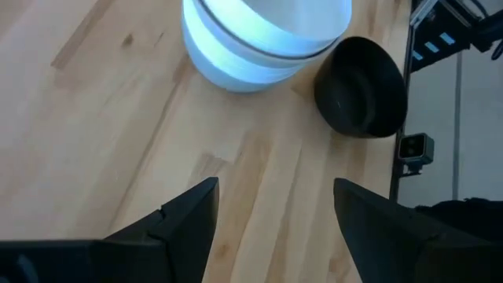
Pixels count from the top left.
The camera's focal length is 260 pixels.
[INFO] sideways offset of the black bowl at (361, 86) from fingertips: right 18.4 centimeters
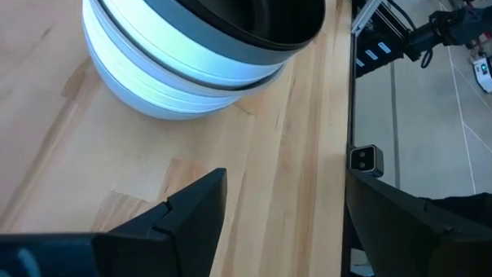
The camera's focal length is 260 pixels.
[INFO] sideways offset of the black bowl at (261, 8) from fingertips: left 1.3 centimeters
